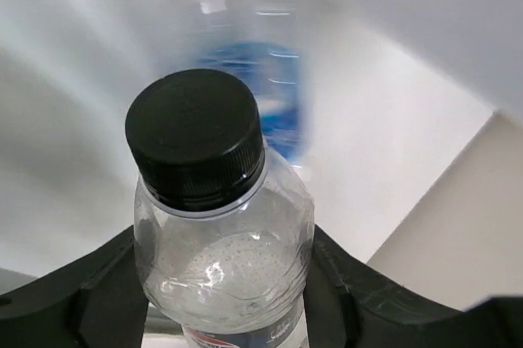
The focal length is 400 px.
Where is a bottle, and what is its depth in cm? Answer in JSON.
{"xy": [223, 217], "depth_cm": 10.1}
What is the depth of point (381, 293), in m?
0.081
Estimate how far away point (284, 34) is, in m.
0.249
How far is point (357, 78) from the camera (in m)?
0.348
